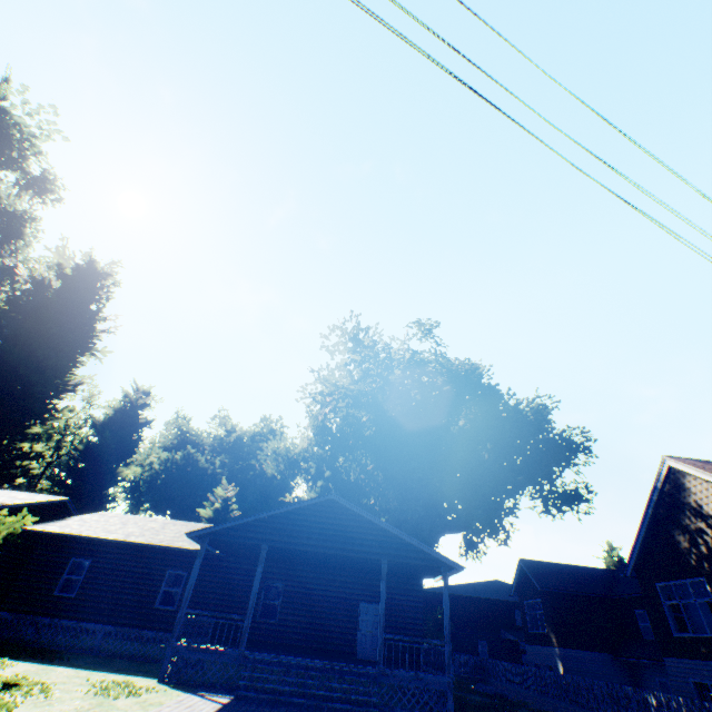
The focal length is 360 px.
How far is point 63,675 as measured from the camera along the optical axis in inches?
447

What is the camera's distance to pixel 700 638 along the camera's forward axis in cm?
1525

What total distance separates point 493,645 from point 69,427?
56469mm

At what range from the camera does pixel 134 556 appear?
730 inches

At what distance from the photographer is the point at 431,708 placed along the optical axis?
13656 mm

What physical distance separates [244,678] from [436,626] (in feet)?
122

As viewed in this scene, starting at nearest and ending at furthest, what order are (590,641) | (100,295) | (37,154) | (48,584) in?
(100,295) → (48,584) → (590,641) → (37,154)

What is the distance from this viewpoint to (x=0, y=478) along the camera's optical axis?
10945 millimetres

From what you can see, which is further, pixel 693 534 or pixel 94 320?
pixel 693 534

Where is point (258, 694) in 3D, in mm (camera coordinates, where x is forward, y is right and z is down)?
(11047, -3021, 10512)

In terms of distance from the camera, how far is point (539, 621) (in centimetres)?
2727

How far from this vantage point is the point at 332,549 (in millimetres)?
14844

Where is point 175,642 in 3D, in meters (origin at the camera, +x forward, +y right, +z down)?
(12.68, -6.44, 10.20)

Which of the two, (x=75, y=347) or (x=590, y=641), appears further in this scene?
(x=590, y=641)

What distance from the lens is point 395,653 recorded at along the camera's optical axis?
16.8 meters

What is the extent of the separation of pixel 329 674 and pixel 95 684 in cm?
709

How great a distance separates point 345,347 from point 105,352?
75.3 ft

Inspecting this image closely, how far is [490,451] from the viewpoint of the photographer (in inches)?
1364

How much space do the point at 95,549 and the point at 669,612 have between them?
93.9 ft

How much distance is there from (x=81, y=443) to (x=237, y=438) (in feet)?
102

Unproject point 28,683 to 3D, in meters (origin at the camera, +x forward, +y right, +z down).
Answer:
(9.66, -8.89, 8.89)

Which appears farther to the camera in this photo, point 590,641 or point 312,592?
point 590,641

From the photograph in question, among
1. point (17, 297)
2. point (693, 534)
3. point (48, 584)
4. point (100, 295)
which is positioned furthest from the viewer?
point (48, 584)
